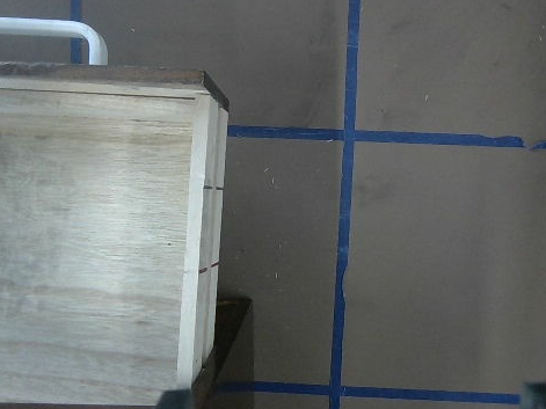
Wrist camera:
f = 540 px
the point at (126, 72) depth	32.0 centimeters
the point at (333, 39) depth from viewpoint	46.3 centimeters
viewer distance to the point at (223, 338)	40.0 centimeters
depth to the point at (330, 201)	48.1 centimeters
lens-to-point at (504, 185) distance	46.3 centimeters
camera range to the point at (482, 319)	48.0 centimeters
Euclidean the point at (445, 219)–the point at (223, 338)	22.1 centimeters
